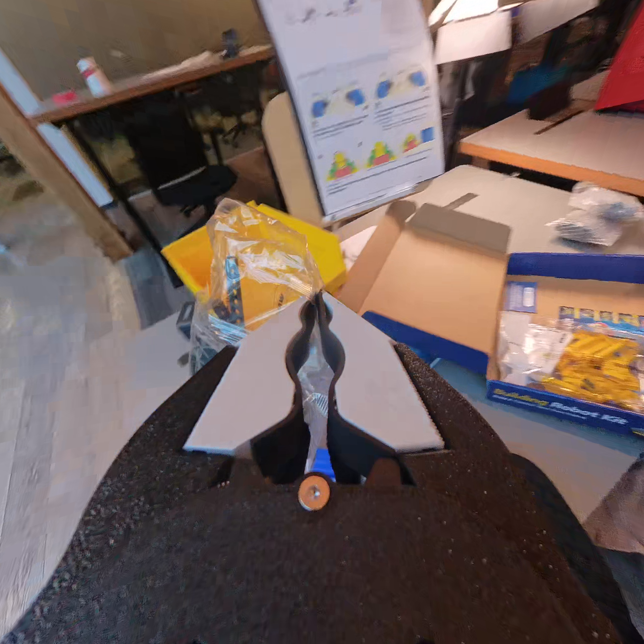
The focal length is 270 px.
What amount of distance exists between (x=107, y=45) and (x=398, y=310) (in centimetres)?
389.0

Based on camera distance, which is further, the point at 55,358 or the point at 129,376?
the point at 55,358

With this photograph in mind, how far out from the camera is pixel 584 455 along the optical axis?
0.37m

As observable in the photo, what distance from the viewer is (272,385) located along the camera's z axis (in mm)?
80

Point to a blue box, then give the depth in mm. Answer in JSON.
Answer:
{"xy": [557, 404], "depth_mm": 372}

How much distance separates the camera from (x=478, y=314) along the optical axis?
1.552ft

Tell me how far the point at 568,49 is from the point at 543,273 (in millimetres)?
4839

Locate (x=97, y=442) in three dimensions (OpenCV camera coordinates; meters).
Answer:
(-1.036, 0.558, 1.248)

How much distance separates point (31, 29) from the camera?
223.7 cm

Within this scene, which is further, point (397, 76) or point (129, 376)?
point (129, 376)

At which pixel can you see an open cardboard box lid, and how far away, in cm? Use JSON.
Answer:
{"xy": [432, 278], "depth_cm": 52.0}

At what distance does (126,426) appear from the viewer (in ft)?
1.68

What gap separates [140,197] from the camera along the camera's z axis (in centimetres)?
318.0

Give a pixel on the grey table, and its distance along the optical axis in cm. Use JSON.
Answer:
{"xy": [153, 362], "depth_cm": 60.3}

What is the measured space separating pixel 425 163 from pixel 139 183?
12.986 feet

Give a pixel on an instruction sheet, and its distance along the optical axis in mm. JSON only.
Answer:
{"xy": [362, 115], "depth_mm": 518}

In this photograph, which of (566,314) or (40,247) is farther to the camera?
(40,247)

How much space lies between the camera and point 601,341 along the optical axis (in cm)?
41.6

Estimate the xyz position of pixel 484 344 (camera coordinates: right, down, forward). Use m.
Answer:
(0.263, 0.037, 0.438)

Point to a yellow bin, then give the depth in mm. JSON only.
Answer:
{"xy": [188, 261], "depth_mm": 555}

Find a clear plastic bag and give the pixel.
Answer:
(258,265)

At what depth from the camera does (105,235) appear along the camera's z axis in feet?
7.00

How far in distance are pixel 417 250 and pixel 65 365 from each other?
2062 mm
